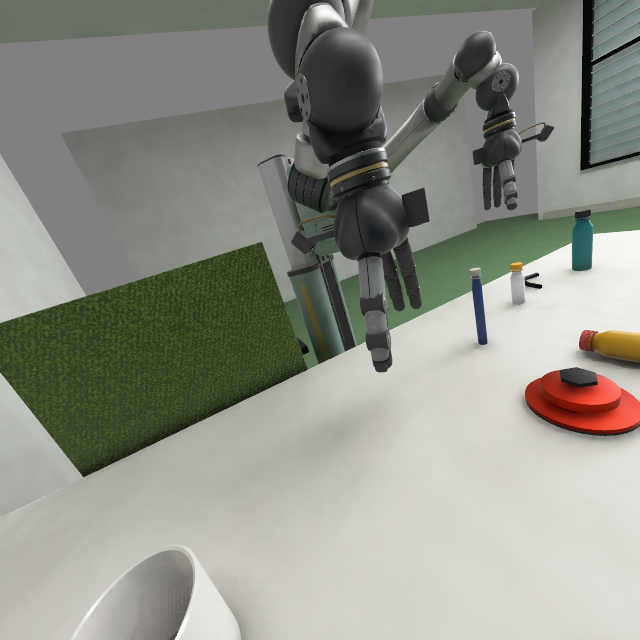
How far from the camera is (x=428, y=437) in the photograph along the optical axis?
13.74 inches

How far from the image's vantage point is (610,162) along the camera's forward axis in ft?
12.883

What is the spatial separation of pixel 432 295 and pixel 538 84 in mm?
4567

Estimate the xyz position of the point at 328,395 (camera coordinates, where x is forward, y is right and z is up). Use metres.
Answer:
(0.504, 0.016, -0.147)

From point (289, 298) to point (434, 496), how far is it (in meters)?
4.806

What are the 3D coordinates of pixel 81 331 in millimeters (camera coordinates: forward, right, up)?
(471, -432, -21)

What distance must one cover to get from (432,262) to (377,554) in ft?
15.545

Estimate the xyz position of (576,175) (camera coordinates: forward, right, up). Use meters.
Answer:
(4.352, 4.297, 2.420)

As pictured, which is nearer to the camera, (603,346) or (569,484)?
(569,484)

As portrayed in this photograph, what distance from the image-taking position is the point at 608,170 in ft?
13.155

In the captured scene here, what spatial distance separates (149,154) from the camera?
149.62 inches

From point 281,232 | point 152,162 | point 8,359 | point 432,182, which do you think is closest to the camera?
point 8,359

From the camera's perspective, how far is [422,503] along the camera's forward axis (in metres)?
0.276

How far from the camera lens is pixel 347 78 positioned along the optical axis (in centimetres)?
20.4

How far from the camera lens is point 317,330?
958mm

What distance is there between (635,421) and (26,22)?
3989 mm

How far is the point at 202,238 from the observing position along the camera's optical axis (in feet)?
13.970

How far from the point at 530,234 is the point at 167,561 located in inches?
219.50

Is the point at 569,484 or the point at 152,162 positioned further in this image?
the point at 152,162

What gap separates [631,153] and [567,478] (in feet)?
19.900

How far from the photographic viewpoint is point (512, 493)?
10.22 inches

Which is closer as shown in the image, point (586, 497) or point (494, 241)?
point (586, 497)

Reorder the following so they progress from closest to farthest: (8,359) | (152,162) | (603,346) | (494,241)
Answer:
(603,346) < (8,359) < (152,162) < (494,241)
